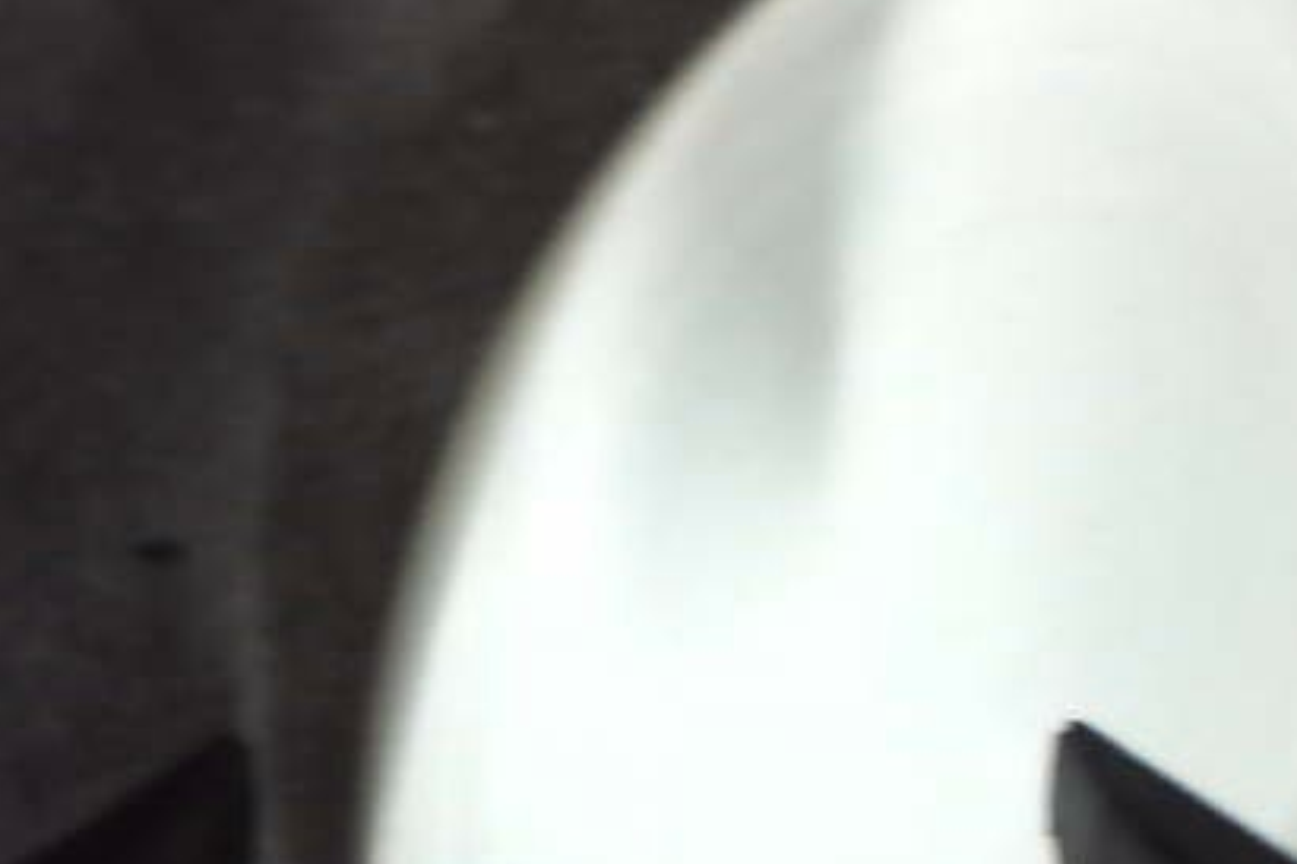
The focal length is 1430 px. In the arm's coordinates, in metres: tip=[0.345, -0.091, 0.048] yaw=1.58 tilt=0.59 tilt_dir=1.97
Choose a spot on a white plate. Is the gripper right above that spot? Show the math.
White plate: pixel (1099, 314)
Spot straight below the gripper: (537, 691)
Offset right in the image ≈ 0.081 m
Offset up in the image ≈ 0.034 m
Image right, in the arm's axes = (cos(yaw), sin(yaw)) = (cos(1.58), sin(1.58)) = (-0.009, 1.000)
Image up, in the arm's axes = (-sin(yaw), cos(yaw)) = (-1.000, -0.009)
Move = offset right × image right + offset up × image up = 0.081 × (-0.009, 1.000) + 0.034 × (-1.000, -0.009) = (-0.035, 0.081) m
Target = tip + move = (0.345, -0.091) + (-0.035, 0.081) = (0.310, -0.010) m
Length of the move = √((-0.035)² + 0.081²) = 0.088 m
Lined up (within 0.02 m)? 0.088 ≥ 0.02, so no
